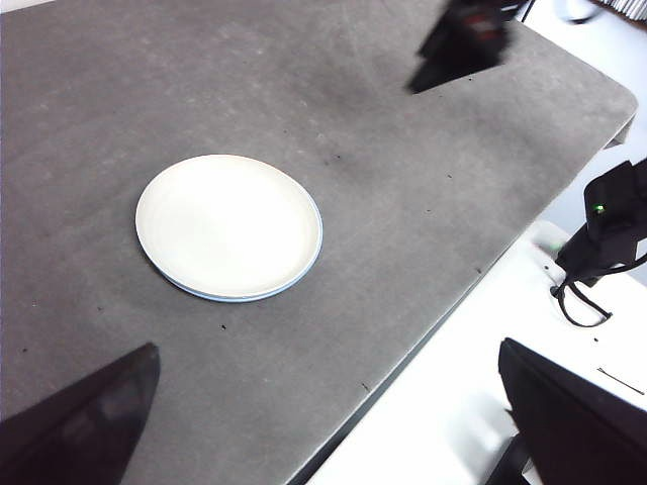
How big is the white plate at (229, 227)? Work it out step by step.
True size ≈ 20.7 cm
Edges: (136, 228), (321, 228)
Size in the image = 321 − 136 = 185 px
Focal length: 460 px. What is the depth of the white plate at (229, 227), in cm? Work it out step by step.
Depth = focal length × true size / size in the image = 460 × 20.7 / 185 = 51.5 cm
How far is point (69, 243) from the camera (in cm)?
50.4
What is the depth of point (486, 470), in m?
0.441
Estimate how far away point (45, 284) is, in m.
0.473
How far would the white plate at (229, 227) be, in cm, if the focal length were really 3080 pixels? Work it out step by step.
Depth = focal length × true size / size in the image = 3080 × 20.7 / 185 = 344.6 cm
